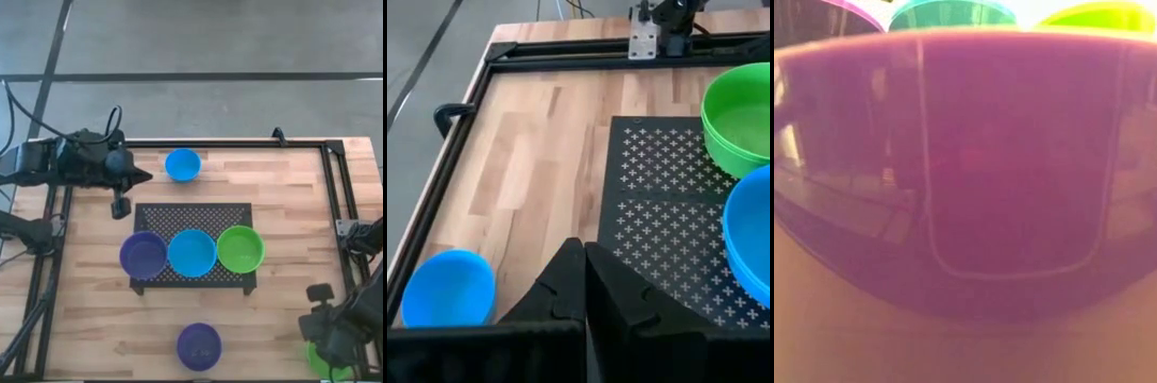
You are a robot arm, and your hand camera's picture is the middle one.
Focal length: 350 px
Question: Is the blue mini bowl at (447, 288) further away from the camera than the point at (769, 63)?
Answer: yes

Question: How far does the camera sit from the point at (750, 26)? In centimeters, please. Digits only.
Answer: 69.1

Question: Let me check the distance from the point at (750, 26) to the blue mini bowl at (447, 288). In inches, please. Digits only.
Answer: 28.2

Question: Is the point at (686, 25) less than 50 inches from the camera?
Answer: yes

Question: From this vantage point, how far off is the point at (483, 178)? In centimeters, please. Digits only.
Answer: 56.8

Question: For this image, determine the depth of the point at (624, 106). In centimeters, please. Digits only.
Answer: 62.1

